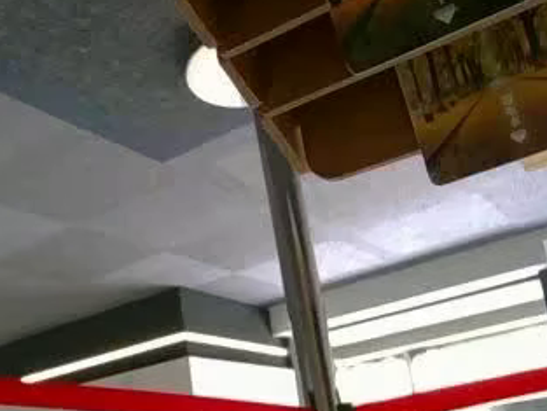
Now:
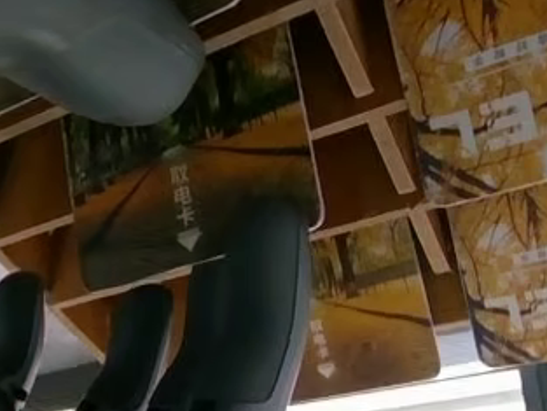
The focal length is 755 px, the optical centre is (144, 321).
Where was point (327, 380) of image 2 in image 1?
[519, 144]
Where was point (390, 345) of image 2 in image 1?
out of view
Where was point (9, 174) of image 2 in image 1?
out of view
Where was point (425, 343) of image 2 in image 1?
out of view
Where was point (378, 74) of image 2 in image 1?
out of view
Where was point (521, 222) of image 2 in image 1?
out of view
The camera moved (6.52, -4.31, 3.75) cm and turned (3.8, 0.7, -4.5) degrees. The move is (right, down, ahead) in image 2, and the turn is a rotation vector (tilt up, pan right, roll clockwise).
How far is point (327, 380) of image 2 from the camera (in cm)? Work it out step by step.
Same point in image 1: (519, 144)
Lens distortion: small
Corrected for the turn = (519, 144) rotated by (-3.8, -0.7, 4.5) degrees = (514, 226)
Disparity in x = 514 - 327 = 187 px
Pixels from centre = 514 - 144 = 370 px
Depth = (focal length * move right - pixels from centre * move ahead) / disparity = (755 * 6.52 - 370 * 3.75) / 187 = (4922.6 - 1387.5) / 187 = 3535.1 / 187 = 18.9 cm
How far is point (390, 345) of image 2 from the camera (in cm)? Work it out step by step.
Same point in image 1: out of view, so can't triangulate
Estimated depth: about 17.6 cm
